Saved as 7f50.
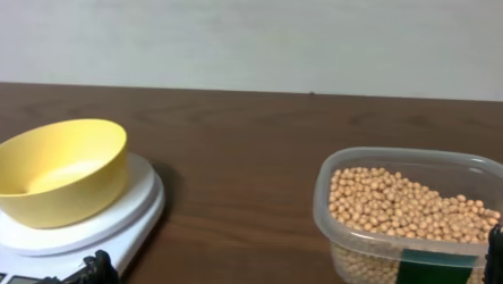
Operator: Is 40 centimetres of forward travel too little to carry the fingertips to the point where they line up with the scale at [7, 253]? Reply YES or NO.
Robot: NO
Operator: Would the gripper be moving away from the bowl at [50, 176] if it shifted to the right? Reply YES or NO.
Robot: YES
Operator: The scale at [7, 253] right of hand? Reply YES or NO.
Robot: NO
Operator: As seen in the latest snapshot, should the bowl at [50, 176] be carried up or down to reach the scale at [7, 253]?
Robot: down
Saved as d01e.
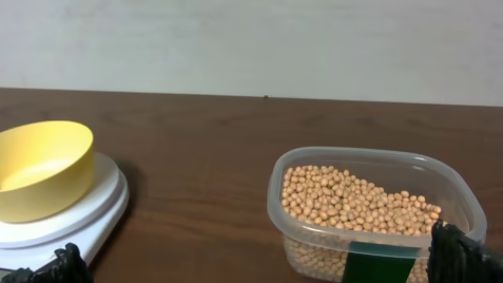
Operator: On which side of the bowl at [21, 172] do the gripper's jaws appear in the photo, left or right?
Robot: right
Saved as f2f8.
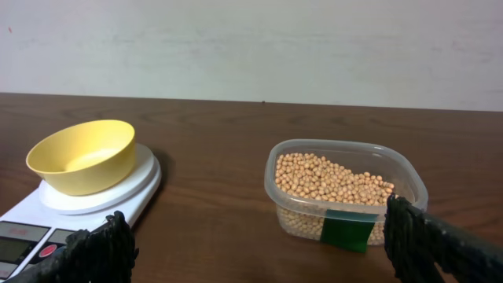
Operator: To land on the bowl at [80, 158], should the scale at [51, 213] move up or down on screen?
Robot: up
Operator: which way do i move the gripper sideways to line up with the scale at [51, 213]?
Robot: left
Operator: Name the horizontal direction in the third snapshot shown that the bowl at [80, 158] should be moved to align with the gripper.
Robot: right
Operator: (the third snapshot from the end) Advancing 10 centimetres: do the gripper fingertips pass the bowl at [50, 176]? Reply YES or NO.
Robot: NO
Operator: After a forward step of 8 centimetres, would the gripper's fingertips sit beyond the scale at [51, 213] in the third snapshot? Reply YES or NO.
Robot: NO
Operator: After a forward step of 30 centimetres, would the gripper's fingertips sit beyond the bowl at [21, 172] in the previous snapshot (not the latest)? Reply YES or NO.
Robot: YES
